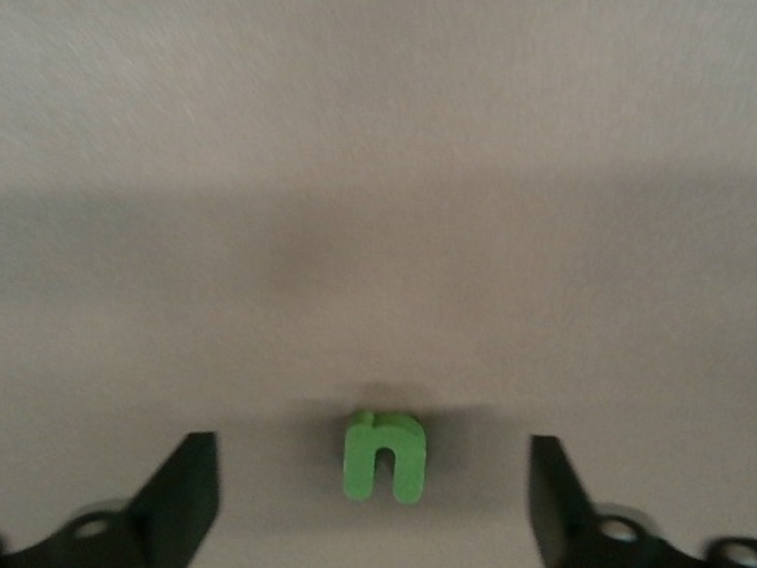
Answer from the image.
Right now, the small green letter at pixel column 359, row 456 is 0.6cm from the gripper tips.
